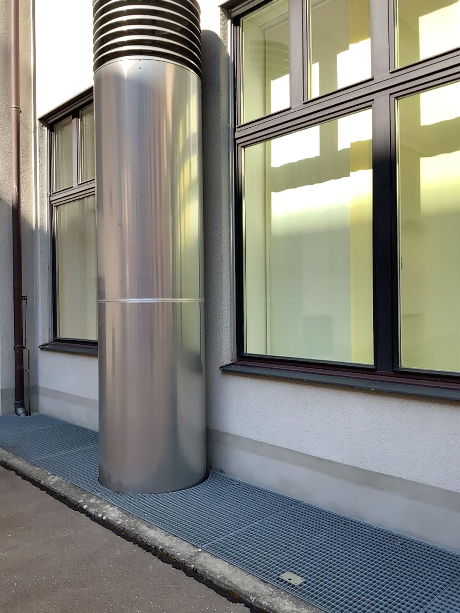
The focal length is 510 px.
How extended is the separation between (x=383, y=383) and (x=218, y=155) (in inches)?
85.9

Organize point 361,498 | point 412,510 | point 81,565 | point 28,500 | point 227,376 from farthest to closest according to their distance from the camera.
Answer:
1. point 227,376
2. point 28,500
3. point 361,498
4. point 412,510
5. point 81,565

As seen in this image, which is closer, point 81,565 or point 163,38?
point 81,565

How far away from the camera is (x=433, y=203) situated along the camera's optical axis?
3.36 metres

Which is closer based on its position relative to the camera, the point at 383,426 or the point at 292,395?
the point at 383,426

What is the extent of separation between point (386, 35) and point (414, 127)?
656 millimetres

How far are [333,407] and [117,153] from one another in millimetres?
2212

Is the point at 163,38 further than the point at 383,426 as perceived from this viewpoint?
Yes

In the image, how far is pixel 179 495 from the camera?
137 inches

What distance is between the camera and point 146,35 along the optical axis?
138 inches

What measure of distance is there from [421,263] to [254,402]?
152 centimetres

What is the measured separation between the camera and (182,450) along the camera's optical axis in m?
3.61

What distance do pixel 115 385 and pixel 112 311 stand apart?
508 mm

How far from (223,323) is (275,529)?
1630 millimetres

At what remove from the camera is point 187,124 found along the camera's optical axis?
380 centimetres

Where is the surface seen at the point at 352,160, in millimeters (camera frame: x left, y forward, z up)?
(-885, 3750, 1054)

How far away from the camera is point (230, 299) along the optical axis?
404 centimetres

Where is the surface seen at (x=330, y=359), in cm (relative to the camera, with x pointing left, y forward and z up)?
(-76, 390, -41)

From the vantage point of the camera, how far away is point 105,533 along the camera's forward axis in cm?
296

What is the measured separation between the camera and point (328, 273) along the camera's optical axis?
3.95 metres

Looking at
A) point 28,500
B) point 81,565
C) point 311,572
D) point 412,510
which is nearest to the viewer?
point 311,572

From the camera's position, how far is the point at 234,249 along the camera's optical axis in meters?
4.04

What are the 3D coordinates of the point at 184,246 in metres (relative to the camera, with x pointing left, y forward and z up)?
(0.35, 3.85, 0.44)
